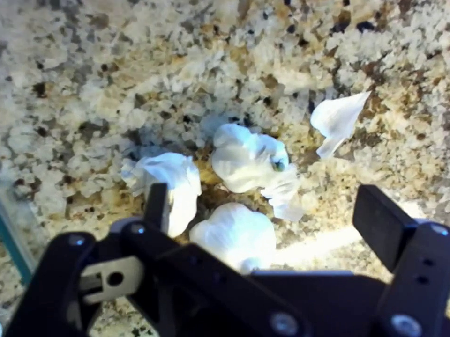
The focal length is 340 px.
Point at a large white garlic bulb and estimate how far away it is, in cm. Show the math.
Position in the image: (235, 234)
Edges: (210, 217), (273, 257)
Apparent size = √((273 - 210)² + (257 - 217)²) = 75 px
Real size ≈ 5.1 cm
Depth = focal length · real size / apparent size = 340 · 5.1 / 75 = 23.1 cm
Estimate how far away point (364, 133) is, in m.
0.253
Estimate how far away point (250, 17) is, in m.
0.233
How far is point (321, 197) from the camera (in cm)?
26.2
